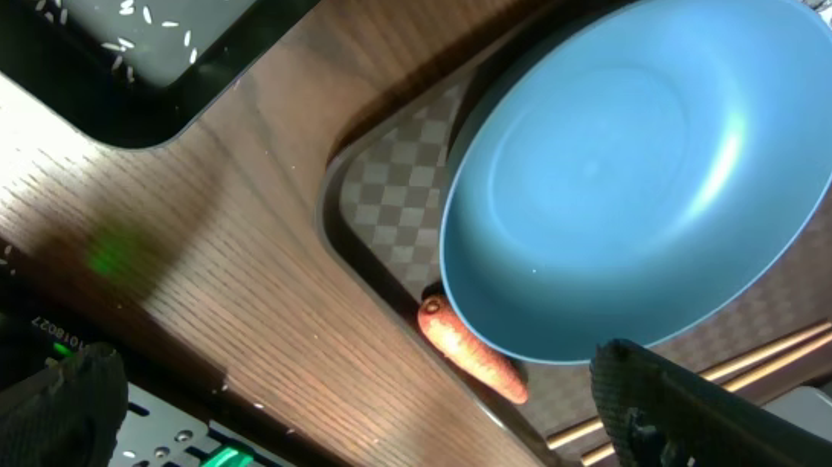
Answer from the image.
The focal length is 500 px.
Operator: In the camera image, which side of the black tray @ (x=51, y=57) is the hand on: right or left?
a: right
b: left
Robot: a
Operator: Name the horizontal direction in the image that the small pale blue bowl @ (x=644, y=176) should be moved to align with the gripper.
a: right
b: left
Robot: b
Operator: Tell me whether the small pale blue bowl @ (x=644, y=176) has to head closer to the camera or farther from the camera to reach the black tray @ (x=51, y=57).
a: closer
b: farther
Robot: a
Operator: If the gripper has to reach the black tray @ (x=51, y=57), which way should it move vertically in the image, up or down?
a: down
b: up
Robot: b
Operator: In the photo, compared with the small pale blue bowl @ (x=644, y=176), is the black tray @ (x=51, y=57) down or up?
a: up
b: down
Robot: a
